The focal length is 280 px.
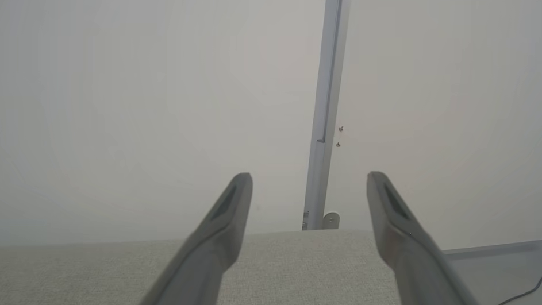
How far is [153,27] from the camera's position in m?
0.445

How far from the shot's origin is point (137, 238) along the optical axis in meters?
0.578

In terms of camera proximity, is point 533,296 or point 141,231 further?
point 533,296

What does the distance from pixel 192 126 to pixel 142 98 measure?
90mm

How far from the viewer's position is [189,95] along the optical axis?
49.4 cm

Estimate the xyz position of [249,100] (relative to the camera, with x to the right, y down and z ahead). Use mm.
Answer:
(-39, -95, 516)

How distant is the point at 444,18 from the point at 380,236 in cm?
66.3

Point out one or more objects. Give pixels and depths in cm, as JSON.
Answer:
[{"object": "pale wall", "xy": [109, 69], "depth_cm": 45.9}]

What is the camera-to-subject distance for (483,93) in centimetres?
64.6

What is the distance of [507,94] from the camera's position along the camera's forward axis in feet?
2.149

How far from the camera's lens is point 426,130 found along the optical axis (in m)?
0.668

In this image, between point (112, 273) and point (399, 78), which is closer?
point (112, 273)

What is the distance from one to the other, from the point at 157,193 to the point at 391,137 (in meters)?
0.520

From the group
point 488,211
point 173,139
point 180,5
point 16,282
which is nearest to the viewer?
point 16,282

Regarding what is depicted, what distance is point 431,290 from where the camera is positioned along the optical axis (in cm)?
6.2

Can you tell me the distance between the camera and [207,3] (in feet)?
1.455

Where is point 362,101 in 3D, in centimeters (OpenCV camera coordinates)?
(20.4, -11.3, 61.0)

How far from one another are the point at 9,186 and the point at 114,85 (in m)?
0.240
